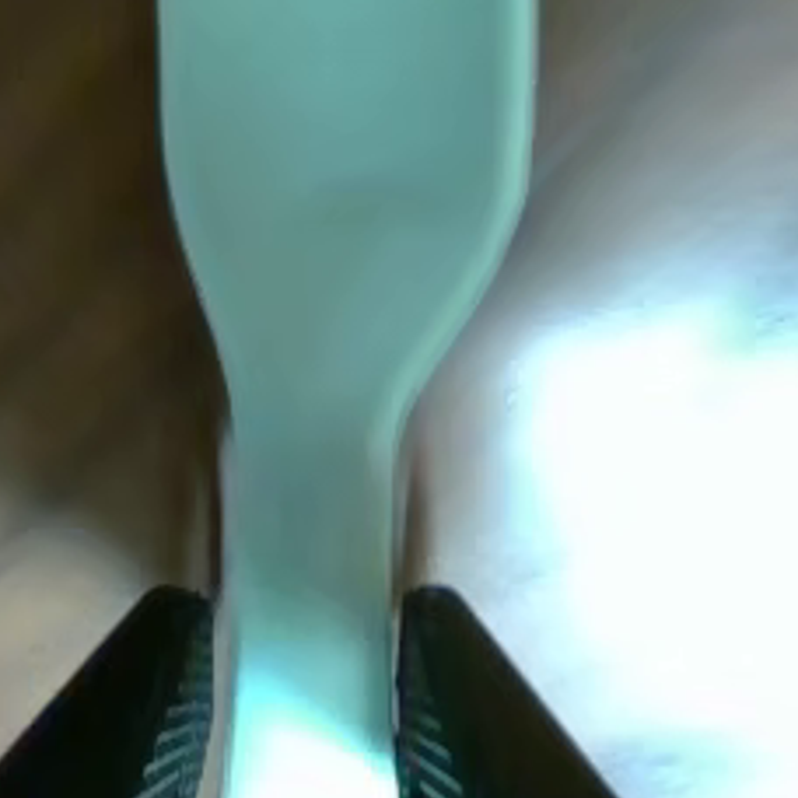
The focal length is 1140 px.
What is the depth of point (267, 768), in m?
0.105
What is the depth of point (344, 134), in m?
0.082
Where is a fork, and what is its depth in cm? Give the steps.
Pixel: (344, 15)
Edge pixels: (192, 264), (499, 254)
Span in the image = √((499 - 192)² + (264 - 254)²) = 307 px
Physical span ≈ 2.3 cm
Depth = focal length · physical span / span in the image = 1140 · 2.3 / 307 = 8.5 cm
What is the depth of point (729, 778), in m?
0.108
